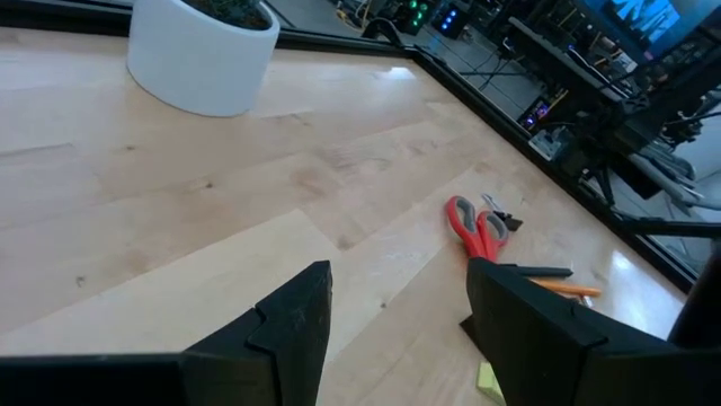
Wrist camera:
Input: Which side should I shove the potted teal plant from, right or left, so it slides out of the frame across the closer side edge?
Output: right
Input: Spin the picture a full turn in its own plane. Which side of the scissors is the potted teal plant on then, right or left?
Output: left
Input: If the potted teal plant and the scissors were slid sideways until both sat on one line of sight from the camera, which would be hidden behind the other, the scissors or the potted teal plant?
Output: the scissors
Input: If something moved straight from the lens to each object at the same pace, which trip, to the scissors or the potted teal plant, would be quicker?
Output: the potted teal plant
Input: If I poke the scissors on its left side, will it slide toward the centre of the photo?
Output: no
Input: Ranking the objects by how close they appear to the image's bottom edge, closest first, does the scissors rank above the potted teal plant?
Output: yes
